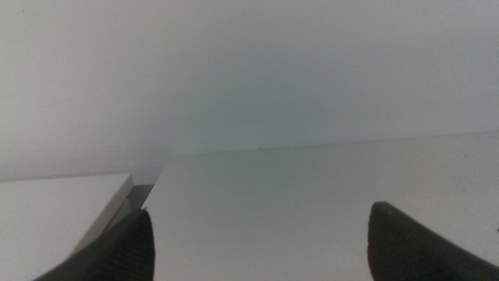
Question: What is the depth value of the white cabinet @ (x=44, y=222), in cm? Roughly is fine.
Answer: Approx. 51 cm.

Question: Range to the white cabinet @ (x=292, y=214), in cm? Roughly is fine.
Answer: Approx. 47 cm.

